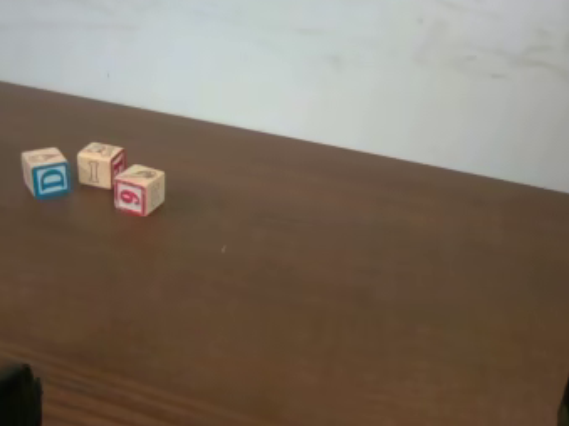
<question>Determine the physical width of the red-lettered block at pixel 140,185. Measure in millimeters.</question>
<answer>I'd put it at 43 mm.</answer>
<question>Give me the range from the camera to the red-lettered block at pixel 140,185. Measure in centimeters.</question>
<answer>Close to 44.5 cm.</answer>
